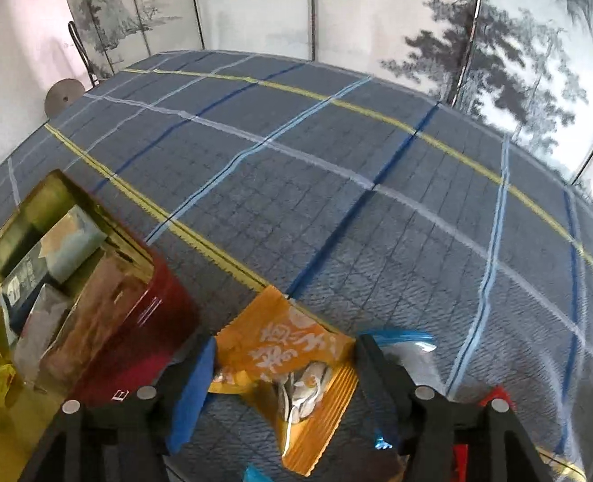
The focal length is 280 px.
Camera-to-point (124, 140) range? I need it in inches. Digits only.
10.0
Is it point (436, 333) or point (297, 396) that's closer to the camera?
point (297, 396)
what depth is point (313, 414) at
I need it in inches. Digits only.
3.4
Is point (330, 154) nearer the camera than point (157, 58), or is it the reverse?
point (330, 154)
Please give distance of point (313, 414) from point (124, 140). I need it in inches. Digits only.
12.5
